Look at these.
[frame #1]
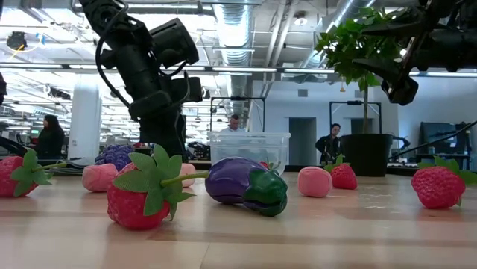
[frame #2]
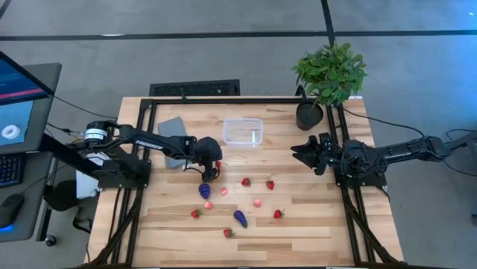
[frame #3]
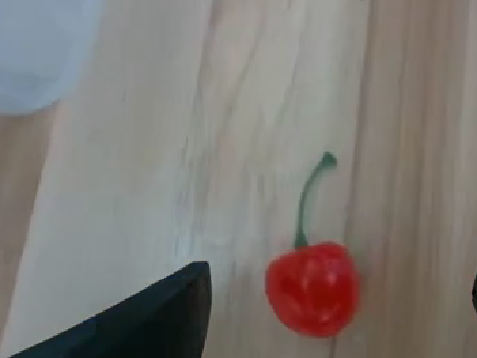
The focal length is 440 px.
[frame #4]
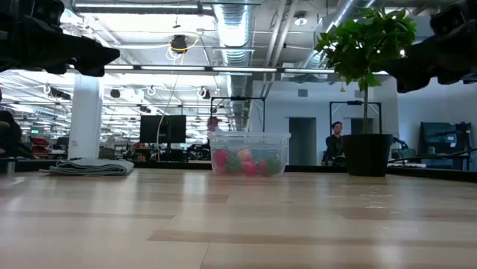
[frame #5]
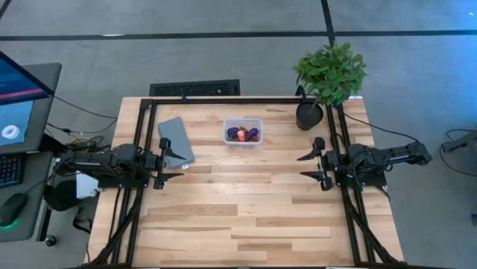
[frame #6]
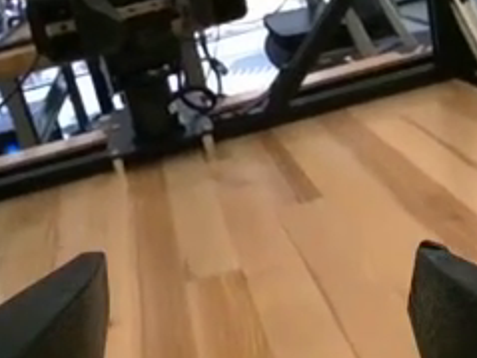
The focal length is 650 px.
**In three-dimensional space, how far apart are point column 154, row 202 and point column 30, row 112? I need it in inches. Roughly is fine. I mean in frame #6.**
About 62 inches

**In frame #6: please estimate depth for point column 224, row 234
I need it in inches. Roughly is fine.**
About 21 inches

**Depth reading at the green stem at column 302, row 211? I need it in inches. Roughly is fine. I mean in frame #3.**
About 5 inches

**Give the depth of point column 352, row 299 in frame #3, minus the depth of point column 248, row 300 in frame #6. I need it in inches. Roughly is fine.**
-13 inches

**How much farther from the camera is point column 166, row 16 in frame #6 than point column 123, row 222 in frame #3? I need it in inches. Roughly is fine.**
17 inches

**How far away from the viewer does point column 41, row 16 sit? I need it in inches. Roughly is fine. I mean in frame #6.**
About 21 inches

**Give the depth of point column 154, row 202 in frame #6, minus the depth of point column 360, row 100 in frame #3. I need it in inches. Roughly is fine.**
19 inches

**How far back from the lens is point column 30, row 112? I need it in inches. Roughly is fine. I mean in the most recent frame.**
About 81 inches

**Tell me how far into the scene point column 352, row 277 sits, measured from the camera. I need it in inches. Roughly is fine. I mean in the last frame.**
About 18 inches

